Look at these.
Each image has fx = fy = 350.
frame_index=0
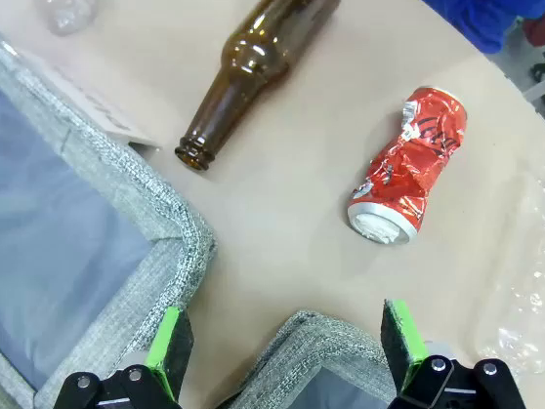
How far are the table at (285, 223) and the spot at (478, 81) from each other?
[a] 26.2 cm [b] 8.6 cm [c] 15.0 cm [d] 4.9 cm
a
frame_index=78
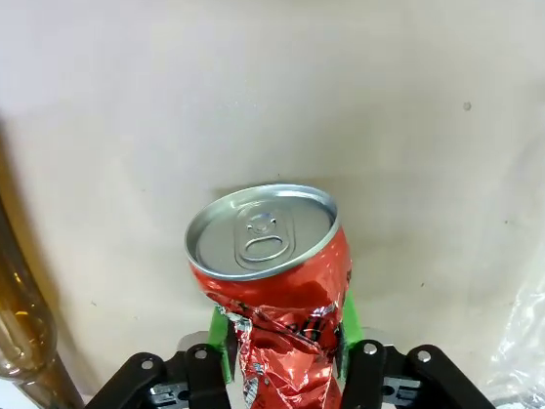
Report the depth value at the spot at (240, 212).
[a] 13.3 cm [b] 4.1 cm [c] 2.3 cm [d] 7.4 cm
a
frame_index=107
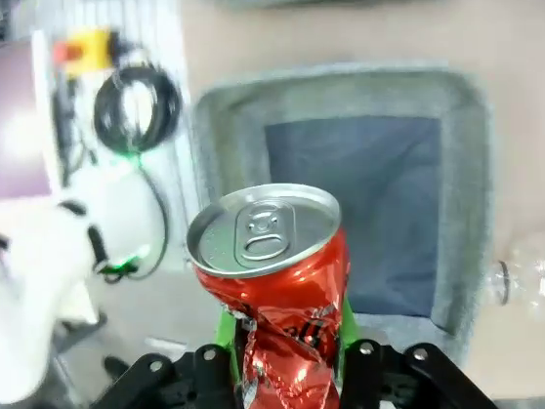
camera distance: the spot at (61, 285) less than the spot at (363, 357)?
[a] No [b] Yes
a
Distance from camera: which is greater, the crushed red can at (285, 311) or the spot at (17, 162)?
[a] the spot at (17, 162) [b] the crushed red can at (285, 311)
a
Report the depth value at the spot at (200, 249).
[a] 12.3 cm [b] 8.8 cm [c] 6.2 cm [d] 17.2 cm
a
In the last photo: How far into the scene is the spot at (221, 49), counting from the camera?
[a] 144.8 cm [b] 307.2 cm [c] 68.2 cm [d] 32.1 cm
d
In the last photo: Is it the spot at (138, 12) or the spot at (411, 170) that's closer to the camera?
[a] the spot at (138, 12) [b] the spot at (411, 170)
b
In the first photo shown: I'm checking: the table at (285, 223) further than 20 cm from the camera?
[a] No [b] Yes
b
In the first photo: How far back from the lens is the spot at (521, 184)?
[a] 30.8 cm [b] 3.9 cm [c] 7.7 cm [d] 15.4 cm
a
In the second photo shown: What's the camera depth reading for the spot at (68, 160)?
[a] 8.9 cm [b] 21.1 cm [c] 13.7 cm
c
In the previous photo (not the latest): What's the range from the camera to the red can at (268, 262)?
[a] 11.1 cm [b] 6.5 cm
a
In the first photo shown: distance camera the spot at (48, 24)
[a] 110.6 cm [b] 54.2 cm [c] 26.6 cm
c
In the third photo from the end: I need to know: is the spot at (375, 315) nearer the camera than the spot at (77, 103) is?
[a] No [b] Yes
a
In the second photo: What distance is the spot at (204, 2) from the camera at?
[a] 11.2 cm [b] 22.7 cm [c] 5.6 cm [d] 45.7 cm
a
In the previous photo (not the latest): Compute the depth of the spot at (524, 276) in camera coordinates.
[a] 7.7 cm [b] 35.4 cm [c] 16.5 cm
c
